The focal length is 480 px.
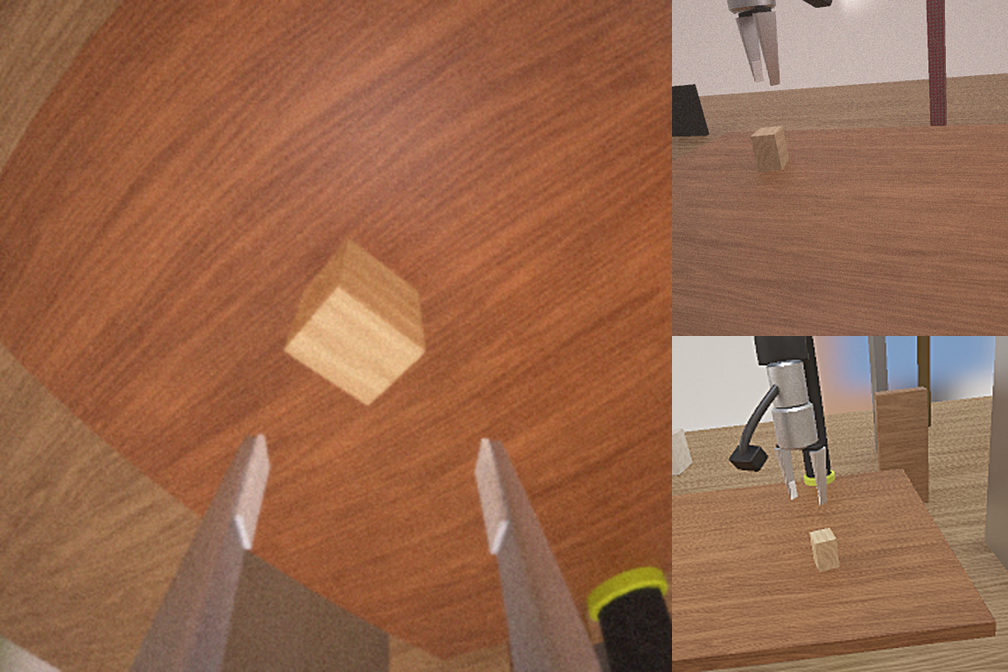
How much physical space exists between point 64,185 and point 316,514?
0.287 m

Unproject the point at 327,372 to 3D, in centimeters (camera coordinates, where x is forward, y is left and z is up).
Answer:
(21.0, 0.4, -1.6)

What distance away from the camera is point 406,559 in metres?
0.378

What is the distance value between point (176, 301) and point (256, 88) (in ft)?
0.416

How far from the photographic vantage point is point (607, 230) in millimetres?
220

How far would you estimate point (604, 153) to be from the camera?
0.200 m

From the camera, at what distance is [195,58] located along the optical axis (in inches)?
7.77

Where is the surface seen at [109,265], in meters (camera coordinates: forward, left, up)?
(0.259, 0.133, 0.041)

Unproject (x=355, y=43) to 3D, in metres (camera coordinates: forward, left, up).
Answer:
(0.189, -0.007, 0.131)

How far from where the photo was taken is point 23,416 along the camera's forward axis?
1260mm

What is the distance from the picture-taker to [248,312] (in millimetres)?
267

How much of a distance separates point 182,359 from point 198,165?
0.121 m

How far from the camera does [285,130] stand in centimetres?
21.3

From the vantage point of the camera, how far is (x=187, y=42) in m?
0.193

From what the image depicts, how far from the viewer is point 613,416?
0.925 ft

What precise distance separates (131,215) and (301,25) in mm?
133
